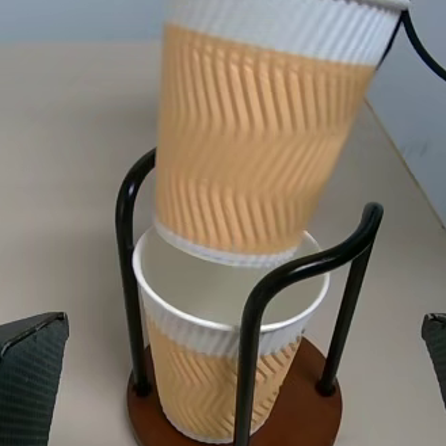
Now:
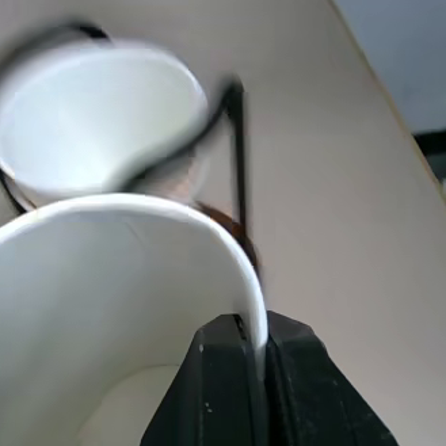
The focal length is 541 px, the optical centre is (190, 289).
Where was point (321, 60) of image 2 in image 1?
[402, 214]
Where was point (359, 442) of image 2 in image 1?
on the gripper
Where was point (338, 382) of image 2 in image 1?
on the gripper
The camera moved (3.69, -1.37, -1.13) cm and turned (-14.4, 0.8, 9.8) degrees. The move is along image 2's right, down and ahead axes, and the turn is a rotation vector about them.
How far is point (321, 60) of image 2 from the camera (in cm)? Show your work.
In image 1: (402, 214)
Lens distortion: small
Without the rotation = (402, 214) rotated by (14.4, -0.8, -9.8) degrees = (381, 30)
Disparity in x = 381 - 321 = 60 px
Pixels from centre = 381 - 190 = 191 px
Depth = (focal length * move right - pixels from centre * move ahead) / disparity = (541 * 3.69 - 191 * (-1.13)) / 60 = (1996.29 - (-215.83)) / 60 = 2212.12 / 60 = 36.9 cm
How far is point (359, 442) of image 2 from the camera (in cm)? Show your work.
In image 1: it moves with the camera, so can't triangulate
Depth: about 6.3 cm
